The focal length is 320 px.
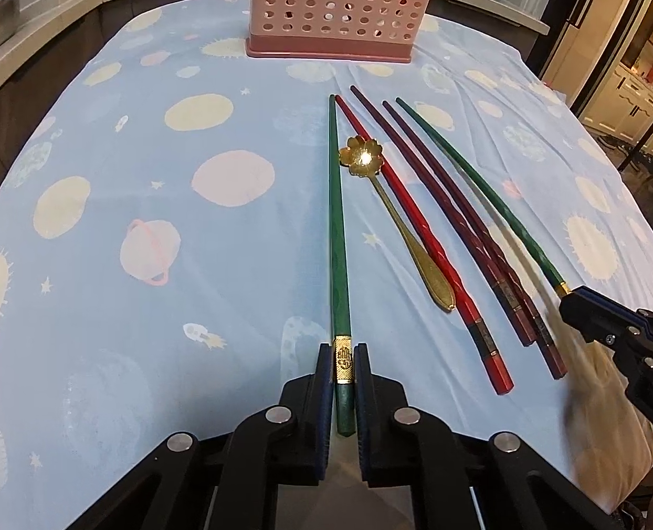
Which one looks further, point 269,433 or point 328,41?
point 328,41

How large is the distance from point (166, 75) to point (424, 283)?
289mm

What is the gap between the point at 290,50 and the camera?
10.78 inches

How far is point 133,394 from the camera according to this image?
11.3 cm

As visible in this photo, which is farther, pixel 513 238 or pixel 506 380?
pixel 513 238

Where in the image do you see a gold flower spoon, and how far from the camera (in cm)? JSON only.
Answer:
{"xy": [395, 211], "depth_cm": 18.1}

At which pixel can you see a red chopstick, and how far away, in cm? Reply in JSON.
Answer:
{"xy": [425, 242], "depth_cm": 17.2}

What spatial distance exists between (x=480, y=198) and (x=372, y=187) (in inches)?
3.05

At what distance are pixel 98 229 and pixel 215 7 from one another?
40.4cm

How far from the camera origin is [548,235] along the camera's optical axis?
19.3cm

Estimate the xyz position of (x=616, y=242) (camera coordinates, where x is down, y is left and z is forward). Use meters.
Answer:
(-0.022, -0.266, 0.207)

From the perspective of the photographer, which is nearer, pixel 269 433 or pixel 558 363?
pixel 269 433

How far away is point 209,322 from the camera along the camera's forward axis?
0.135 metres

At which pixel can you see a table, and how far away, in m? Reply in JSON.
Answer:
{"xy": [79, 242], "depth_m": 0.145}

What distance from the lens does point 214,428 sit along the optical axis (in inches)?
4.41

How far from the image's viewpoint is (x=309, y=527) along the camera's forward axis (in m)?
0.095

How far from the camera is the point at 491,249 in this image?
176 millimetres

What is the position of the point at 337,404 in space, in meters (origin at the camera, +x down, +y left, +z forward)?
(0.053, -0.004, 0.115)

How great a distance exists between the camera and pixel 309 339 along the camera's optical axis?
0.448 ft

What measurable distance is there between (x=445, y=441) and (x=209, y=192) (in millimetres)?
165
